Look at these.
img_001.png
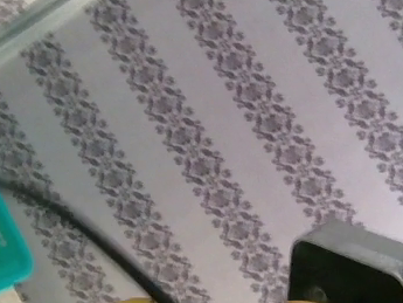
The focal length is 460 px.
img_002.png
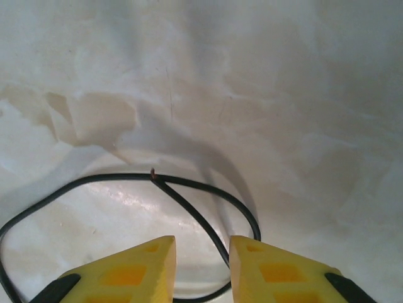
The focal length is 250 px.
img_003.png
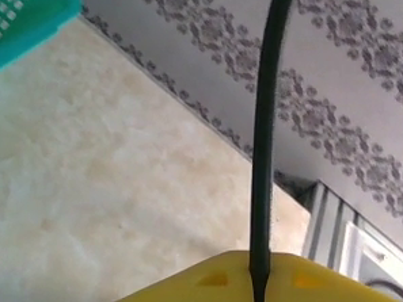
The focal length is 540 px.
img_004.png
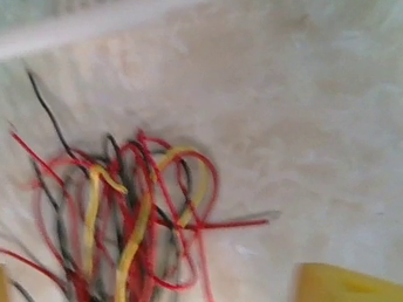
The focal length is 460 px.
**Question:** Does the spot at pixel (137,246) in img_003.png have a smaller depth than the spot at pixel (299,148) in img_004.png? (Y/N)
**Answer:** N

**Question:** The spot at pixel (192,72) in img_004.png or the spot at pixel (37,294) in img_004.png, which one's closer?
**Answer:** the spot at pixel (192,72) in img_004.png

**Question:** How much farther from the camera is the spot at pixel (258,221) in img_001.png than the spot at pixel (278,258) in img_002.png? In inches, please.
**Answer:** 26.1 inches

